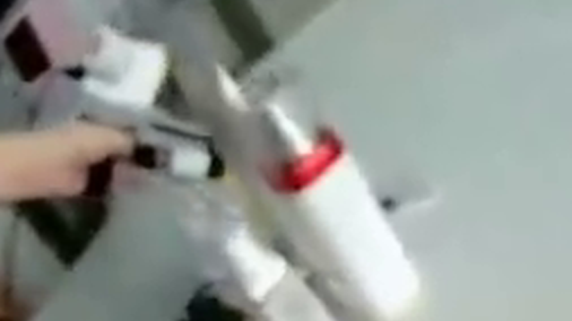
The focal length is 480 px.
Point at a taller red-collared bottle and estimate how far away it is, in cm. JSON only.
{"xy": [338, 222], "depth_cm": 23.9}
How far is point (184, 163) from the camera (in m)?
0.38
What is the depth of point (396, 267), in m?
0.27
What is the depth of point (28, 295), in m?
1.45
